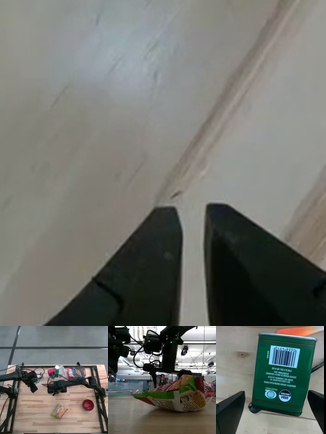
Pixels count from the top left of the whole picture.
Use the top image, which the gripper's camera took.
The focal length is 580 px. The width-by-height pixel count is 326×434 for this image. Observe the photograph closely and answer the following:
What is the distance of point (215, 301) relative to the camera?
97 mm

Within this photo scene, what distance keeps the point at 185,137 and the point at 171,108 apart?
13mm

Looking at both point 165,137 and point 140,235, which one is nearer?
point 140,235

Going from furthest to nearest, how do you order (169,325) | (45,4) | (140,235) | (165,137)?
(165,137)
(45,4)
(140,235)
(169,325)

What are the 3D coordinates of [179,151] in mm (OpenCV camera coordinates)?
(6, -5, 227)

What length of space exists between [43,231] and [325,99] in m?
0.126

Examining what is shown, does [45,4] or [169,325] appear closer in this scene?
[169,325]

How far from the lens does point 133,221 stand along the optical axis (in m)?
0.226

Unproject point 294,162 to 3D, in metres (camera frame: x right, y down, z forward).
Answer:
(0.054, -0.001, 0.244)

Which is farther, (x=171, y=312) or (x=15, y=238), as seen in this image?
(x=15, y=238)

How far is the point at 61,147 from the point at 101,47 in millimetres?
40

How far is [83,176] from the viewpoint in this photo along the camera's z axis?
0.217 metres

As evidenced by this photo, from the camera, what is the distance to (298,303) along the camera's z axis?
0.070 m

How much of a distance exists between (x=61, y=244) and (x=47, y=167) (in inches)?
1.18

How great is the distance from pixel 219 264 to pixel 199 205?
142 millimetres

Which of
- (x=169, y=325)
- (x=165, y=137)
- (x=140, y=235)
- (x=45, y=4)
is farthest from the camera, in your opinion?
(x=165, y=137)

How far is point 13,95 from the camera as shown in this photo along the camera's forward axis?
20.4cm

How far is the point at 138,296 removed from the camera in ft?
0.232

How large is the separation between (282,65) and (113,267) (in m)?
0.173

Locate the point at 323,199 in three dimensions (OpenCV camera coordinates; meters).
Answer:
(0.068, 0.015, 0.251)

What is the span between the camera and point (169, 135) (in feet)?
0.737

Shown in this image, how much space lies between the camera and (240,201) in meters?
0.239

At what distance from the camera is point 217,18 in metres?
0.223
